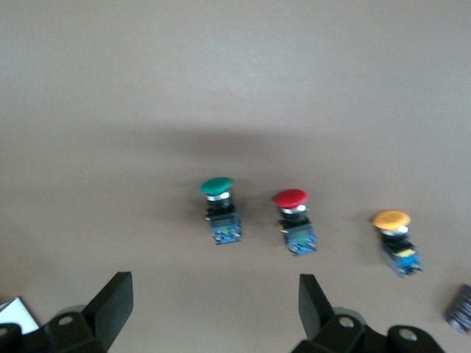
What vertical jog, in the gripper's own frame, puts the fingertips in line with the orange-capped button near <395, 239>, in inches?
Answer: down: 1.6
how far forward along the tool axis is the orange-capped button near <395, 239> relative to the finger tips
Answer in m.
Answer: 0.186
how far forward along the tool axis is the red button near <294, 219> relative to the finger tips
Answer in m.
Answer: 0.183
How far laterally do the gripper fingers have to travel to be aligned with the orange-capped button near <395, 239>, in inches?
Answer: right: 8.3
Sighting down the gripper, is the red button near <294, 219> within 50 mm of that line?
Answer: nope
